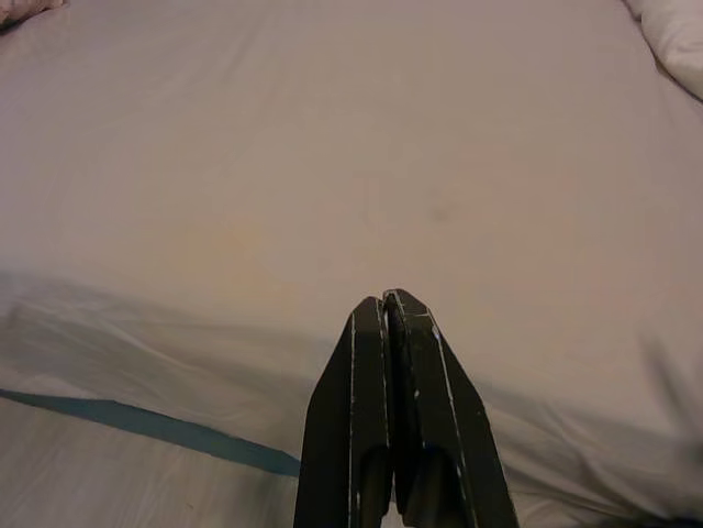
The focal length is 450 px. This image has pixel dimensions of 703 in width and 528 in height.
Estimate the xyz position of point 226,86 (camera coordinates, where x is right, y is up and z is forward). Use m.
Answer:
(-0.128, 0.178, 0.452)

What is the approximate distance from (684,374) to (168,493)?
653 mm

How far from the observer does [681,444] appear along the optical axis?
261 millimetres

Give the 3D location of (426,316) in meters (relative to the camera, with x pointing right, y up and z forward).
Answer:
(0.013, -0.010, 0.084)

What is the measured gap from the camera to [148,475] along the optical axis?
66.6 cm

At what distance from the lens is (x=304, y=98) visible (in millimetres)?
437

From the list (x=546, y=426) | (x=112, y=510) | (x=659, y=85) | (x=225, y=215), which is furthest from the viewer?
(x=112, y=510)

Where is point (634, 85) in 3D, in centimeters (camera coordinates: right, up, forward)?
(30.7, 19.5, 49.1)

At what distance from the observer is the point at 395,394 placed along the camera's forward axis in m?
0.077

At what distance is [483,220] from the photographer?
13.22 inches

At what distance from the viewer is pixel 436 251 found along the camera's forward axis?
0.314 m

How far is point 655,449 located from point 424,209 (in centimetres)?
20.7

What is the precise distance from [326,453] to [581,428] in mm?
245

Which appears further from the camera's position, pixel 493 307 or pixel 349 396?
pixel 493 307

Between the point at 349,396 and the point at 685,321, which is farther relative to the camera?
the point at 685,321

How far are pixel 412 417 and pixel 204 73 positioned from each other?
48.6 centimetres

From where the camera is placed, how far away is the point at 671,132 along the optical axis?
1.447 ft

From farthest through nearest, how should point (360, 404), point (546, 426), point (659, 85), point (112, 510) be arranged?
1. point (112, 510)
2. point (659, 85)
3. point (546, 426)
4. point (360, 404)

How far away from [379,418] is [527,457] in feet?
0.844

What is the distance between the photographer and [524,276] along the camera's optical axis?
30.7 centimetres

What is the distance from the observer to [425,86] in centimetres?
46.3

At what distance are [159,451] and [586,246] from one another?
2.177ft

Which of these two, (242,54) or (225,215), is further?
(242,54)
